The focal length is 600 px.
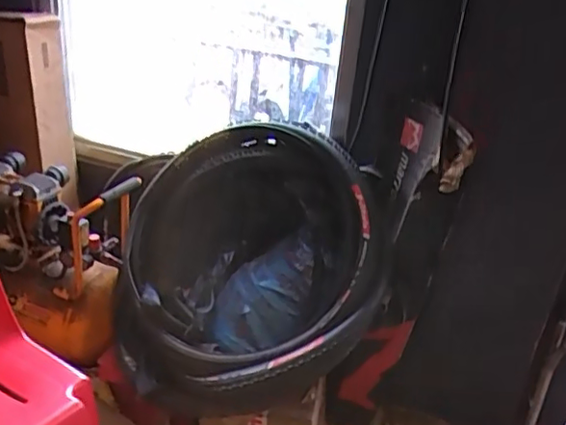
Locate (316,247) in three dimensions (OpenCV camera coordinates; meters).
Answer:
(0.083, 0.086, 1.478)

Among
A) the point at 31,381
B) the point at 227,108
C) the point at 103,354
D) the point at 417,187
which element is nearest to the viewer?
the point at 31,381

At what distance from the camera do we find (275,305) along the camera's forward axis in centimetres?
147.2

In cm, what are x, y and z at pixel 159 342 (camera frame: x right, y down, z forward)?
(-29.9, 31.5, 145.1)

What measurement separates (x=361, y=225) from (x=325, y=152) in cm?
20.7

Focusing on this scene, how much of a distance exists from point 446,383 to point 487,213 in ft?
1.828

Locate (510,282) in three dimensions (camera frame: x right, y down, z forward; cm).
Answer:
(56.2, 17.4, 145.1)

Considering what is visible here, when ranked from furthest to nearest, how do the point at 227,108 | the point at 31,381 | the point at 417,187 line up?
the point at 227,108 > the point at 417,187 > the point at 31,381

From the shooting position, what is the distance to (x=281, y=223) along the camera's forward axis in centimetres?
157.6

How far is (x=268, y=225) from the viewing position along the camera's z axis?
1.597 m

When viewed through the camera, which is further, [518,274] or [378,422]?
[378,422]

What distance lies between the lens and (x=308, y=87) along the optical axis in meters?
1.778

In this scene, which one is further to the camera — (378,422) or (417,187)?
(378,422)

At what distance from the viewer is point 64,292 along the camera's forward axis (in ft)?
5.313

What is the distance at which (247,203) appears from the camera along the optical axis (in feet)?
5.226

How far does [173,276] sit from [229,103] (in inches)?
23.87

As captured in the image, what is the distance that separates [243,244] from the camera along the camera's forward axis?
1.650 m

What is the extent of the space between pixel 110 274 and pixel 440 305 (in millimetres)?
900

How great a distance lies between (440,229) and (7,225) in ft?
3.794

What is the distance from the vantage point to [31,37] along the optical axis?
5.460 feet

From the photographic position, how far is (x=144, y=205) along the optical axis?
1667 millimetres

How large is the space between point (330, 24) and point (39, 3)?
3.066 feet
